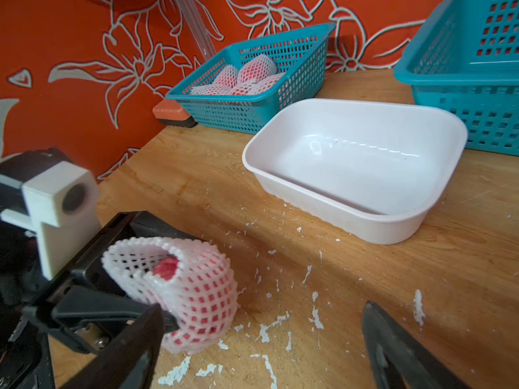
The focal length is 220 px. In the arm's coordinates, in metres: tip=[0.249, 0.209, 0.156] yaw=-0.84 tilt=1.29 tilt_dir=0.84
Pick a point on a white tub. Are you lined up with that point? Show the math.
White tub: pixel (358, 161)
Going straight down, the gripper lands at: (320, 374)
Offset right in the picture ≈ 0.100 m
Offset up in the picture ≈ 0.233 m
Picture right, in the arm's axes = (cos(yaw), sin(yaw)) = (cos(-0.84), sin(-0.84)) = (0.667, -0.745)
Picture up, in the arm's axes = (-sin(yaw), cos(yaw)) = (0.745, 0.667)
Move = offset right × picture right + offset up × picture up = 0.100 × (0.667, -0.745) + 0.233 × (0.745, 0.667) = (0.240, 0.081) m
Goal = tip + move = (0.249, 0.209) + (0.240, 0.081) = (0.489, 0.290) m
Distance to move = √(0.240² + 0.081²) = 0.253 m
Lined up (within 0.02 m)? 0.253 ≥ 0.02, so no
